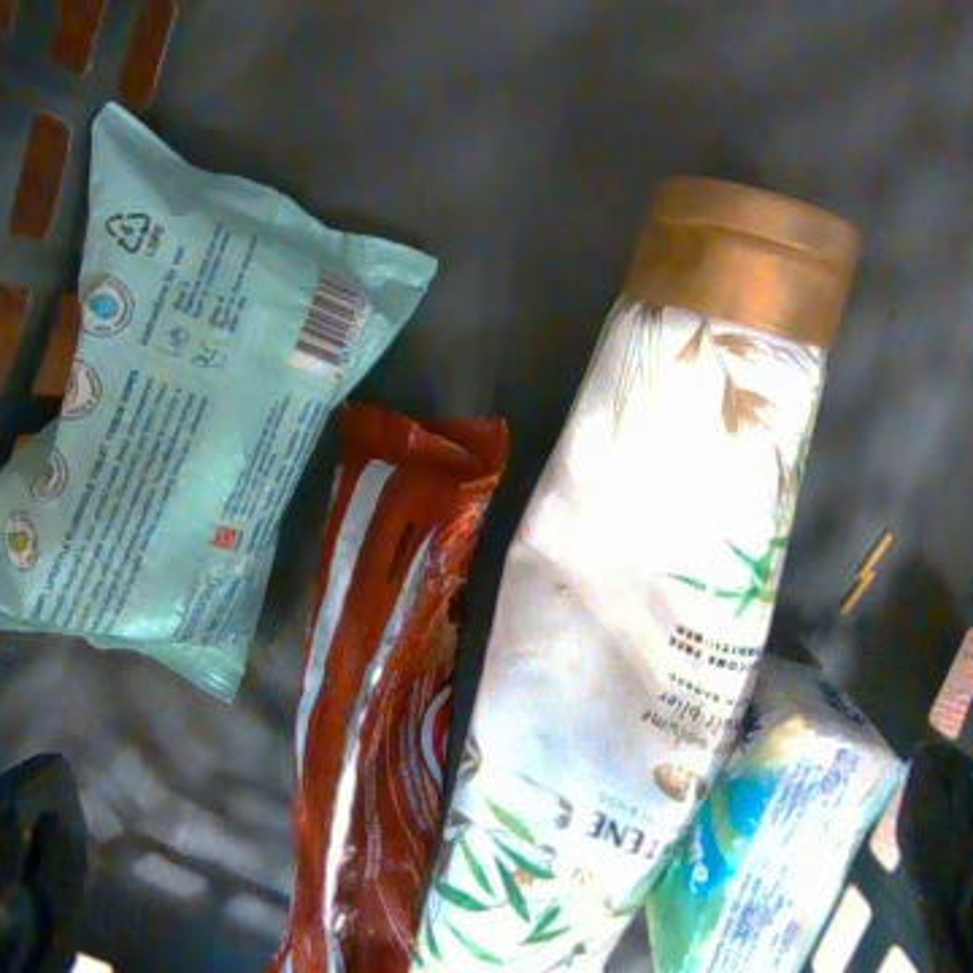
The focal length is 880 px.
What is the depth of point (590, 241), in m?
0.225
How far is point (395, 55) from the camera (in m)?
0.220
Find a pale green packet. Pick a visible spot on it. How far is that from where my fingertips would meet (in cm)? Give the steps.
Where the fingertips would meet: at (486, 799), depth ~ 9.5 cm
Pale green packet: at (244, 306), depth ~ 19.8 cm
Forward = object depth - fingertip depth = 19.8 - 9.5 = 10.3 cm
Right of the fingertips ~ -5.6 cm
Down from the fingertips ~ -7.5 cm
Total distance = sqrt(forward**2 + right**2 + down**2) = sqrt(10.3**2 + (-5.6)**2 + (-7.5)**2) = 13.9 cm
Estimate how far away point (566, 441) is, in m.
0.207
